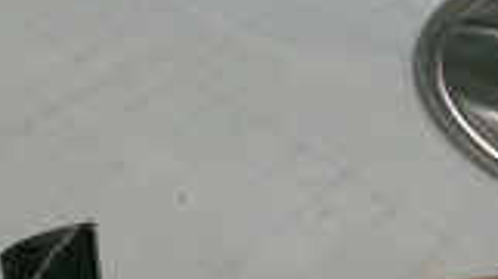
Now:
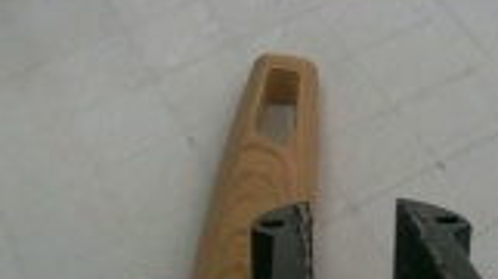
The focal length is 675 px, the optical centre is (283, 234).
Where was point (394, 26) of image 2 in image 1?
[59, 5]
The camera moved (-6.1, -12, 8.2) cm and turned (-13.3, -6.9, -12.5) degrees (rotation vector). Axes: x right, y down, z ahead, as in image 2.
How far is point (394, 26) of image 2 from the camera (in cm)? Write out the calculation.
In image 1: (59, 5)
Lens distortion: small
Without the rotation = (59, 5) rotated by (13.3, 6.9, 12.5) degrees = (201, -218)
Disparity in y = -218 - 26 = -244 px
Pixels from centre = -218 - 234 = -452 px
Depth = (focal length * move down - pixels from centre * move ahead) / disparity = (675 * (-12) - (-452) * 8.2) / (-244) = (-8100 - (-3706.4)) / (-244) = -4393.6 / (-244) = 18.0 cm
